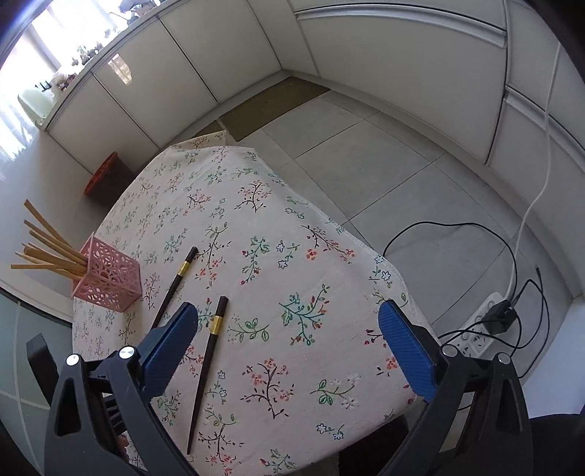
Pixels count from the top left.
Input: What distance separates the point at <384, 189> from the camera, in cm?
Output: 51.8cm
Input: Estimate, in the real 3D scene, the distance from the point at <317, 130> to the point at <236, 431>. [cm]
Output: 81.7cm
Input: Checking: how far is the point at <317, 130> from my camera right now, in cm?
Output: 71.9cm
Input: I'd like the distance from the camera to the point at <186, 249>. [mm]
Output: 284mm
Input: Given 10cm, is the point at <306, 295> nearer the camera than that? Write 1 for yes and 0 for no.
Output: 0
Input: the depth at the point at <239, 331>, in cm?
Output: 20.2cm
